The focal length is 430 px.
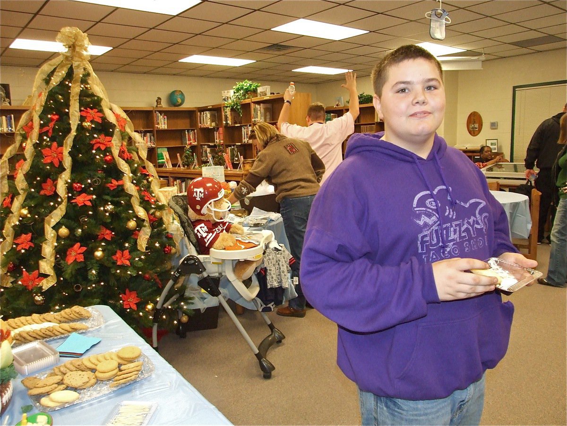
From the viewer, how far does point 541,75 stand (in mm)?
8133

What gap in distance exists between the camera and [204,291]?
2.92m

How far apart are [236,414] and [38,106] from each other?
204 centimetres

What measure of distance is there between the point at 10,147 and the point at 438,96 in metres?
2.43

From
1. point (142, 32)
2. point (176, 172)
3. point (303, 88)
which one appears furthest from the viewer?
point (303, 88)

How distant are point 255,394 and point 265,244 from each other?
3.14ft

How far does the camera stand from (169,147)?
8.95 meters

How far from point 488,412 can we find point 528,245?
337 cm

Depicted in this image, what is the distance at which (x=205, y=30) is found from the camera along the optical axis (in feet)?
18.4

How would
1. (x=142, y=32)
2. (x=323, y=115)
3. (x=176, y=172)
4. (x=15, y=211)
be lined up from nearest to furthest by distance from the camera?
(x=15, y=211) < (x=323, y=115) < (x=142, y=32) < (x=176, y=172)

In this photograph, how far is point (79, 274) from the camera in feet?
8.36

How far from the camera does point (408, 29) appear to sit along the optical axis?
604 centimetres

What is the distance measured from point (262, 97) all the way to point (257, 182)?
352cm

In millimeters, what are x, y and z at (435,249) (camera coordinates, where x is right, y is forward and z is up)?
(368, 1027, -87)

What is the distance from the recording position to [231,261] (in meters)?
2.64

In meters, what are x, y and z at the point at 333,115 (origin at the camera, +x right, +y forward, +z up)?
(1.06, 9.04, 2.06)

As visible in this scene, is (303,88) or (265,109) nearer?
(265,109)

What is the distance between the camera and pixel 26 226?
2.44m

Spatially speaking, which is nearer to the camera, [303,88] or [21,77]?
[21,77]

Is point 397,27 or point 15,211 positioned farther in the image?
point 397,27

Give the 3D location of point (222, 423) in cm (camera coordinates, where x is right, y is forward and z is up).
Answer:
(-13, 93, -46)

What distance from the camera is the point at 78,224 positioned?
98.1 inches

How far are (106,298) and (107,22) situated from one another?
387 centimetres
